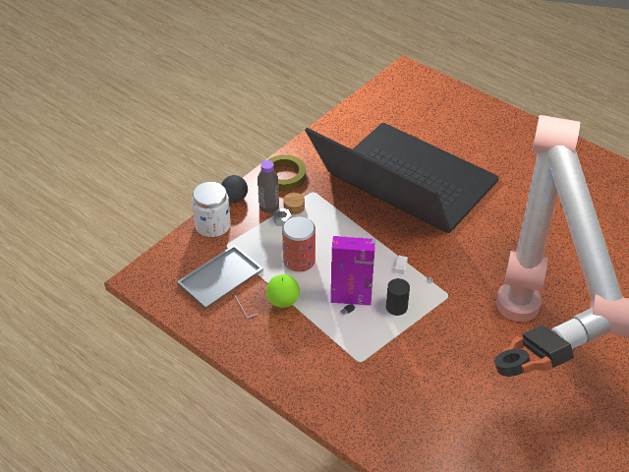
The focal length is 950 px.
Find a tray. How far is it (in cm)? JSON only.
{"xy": [219, 276], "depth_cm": 214.8}
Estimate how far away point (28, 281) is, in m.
3.178
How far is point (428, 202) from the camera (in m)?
2.131
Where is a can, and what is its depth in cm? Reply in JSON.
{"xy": [299, 244], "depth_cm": 209.2}
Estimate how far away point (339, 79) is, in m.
3.960
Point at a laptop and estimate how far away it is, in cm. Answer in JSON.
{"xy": [415, 162], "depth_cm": 240.9}
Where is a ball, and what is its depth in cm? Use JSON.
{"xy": [235, 188], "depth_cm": 227.6}
